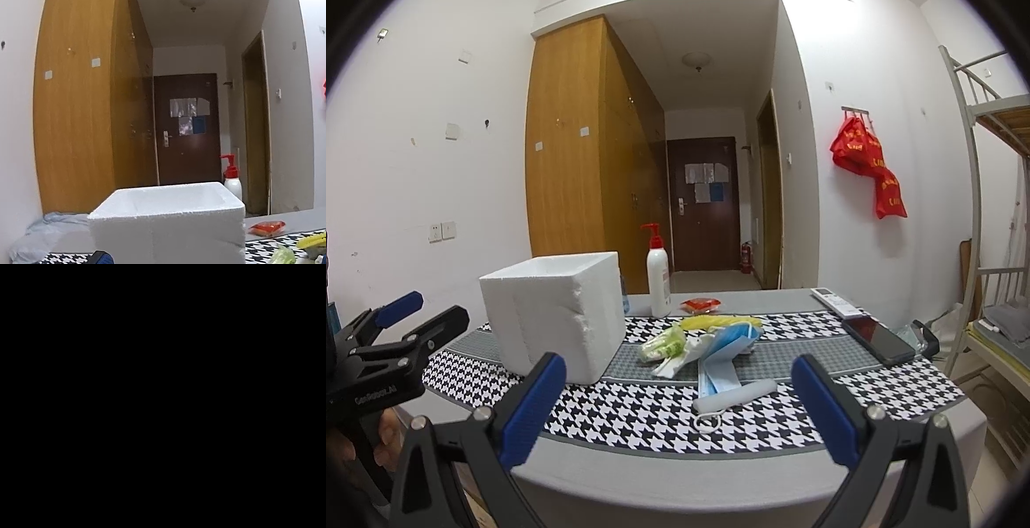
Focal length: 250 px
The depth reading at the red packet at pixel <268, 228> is 1.7 ft.
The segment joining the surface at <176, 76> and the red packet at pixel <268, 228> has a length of 12.5 ft.
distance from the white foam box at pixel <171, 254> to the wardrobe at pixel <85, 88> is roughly 4.9 ft
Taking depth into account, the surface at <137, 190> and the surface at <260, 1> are 8.2 ft apart.
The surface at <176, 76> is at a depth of 13.6 ft.
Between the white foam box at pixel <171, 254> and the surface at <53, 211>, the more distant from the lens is the surface at <53, 211>.
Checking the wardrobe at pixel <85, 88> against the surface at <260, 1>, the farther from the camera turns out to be the surface at <260, 1>.
